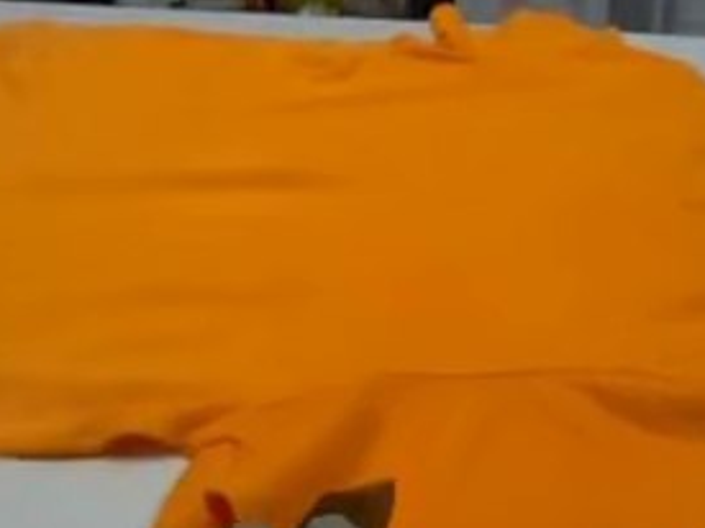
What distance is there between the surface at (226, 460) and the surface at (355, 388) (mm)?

about 49 mm

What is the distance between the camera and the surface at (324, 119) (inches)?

about 20 in

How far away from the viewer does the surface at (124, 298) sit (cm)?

about 36 cm

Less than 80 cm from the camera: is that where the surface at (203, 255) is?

yes

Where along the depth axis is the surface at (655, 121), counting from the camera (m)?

about 0.48 m

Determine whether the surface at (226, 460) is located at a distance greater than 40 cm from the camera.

no

